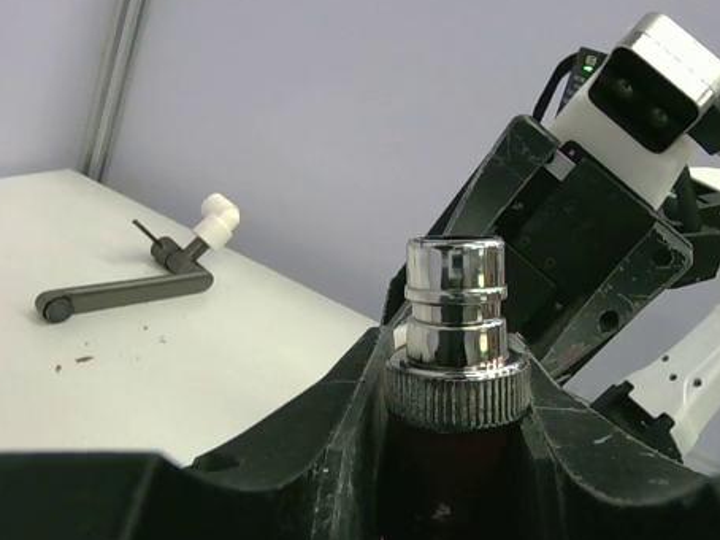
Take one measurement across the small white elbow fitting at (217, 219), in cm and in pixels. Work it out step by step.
Actual size ≈ 5.5 cm
Edge pixels: (205, 241), (227, 201)
Apparent size = √((227 - 205)² + (241 - 201)²) = 46 px
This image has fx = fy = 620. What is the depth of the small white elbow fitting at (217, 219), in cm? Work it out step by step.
Distance from the camera = focal length · actual size / apparent size = 620 · 5.5 / 46 = 74.1 cm
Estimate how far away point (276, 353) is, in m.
0.664
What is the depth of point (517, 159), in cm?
25.1
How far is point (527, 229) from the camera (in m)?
0.270
